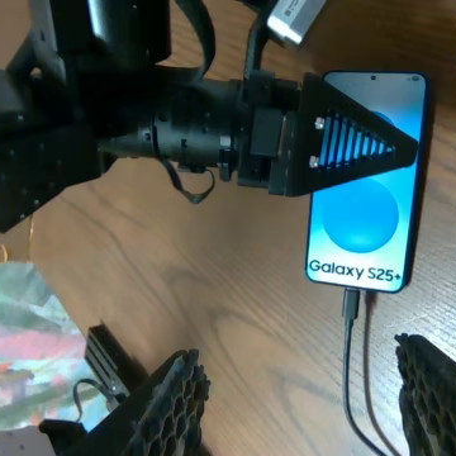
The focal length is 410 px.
In this picture, how far from the camera is the phone @ (x=362, y=223)? Answer in a sentence. Along the camera's viewing axis, the phone @ (x=362, y=223) is 296mm out.
Does the ray from the fingers go within 50mm of the phone @ (x=362, y=223)? (Y/N) N.
